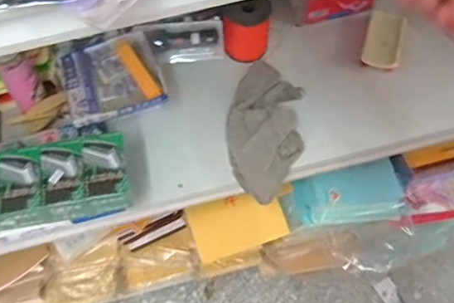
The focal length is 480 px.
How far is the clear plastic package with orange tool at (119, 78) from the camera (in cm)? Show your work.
Edges: (65, 91), (158, 64)
Physical span across the view ≈ 16.8 cm
Apparent span = sqrt((158 - 65)^2 + (91 - 64)^2) = 97 px
Distance = focal length * physical span / apparent span = 480 * 16.8 / 97 = 83.1 cm
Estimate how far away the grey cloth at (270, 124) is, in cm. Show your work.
Edges: (262, 60), (266, 204)
Physical span across the view ≈ 24.3 cm
Apparent span = sqrt((266 - 262)^2 + (204 - 60)^2) = 144 px
Distance = focal length * physical span / apparent span = 480 * 24.3 / 144 = 81.0 cm
